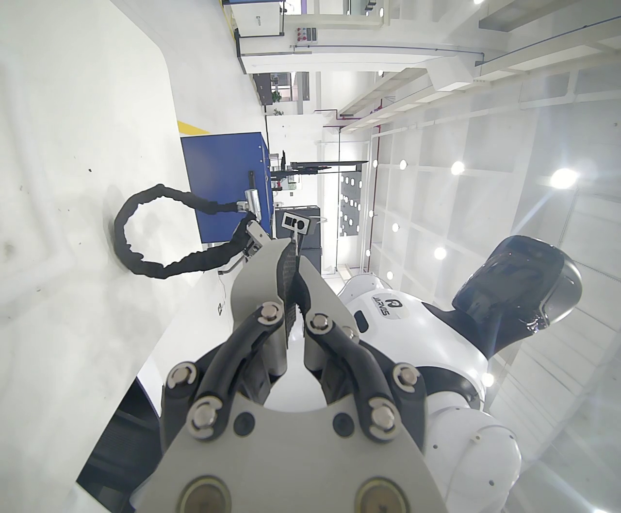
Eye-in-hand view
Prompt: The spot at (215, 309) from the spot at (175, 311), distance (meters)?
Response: approximately 2.291 m

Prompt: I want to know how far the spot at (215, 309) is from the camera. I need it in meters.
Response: approximately 2.682 m

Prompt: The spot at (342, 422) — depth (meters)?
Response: approximately 0.060 m

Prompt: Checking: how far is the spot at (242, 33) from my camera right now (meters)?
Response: approximately 3.914 m

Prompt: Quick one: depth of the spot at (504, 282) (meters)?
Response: approximately 0.456 m

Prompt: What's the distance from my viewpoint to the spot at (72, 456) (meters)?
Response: approximately 0.230 m

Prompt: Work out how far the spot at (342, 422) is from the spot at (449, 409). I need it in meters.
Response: approximately 0.402 m

